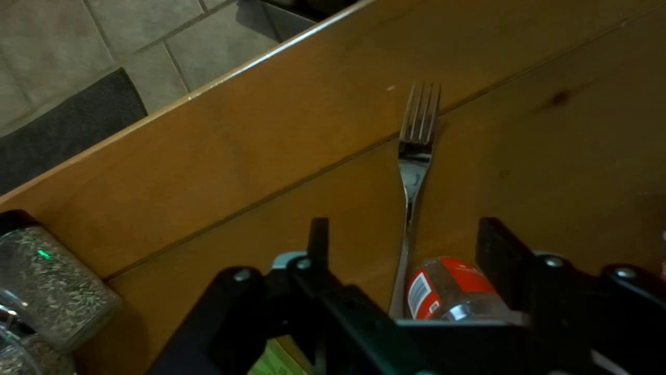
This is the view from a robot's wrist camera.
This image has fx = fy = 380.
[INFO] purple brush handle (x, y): can't see any purple brush handle
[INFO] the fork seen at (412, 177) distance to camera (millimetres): 248
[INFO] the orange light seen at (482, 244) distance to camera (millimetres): not in view
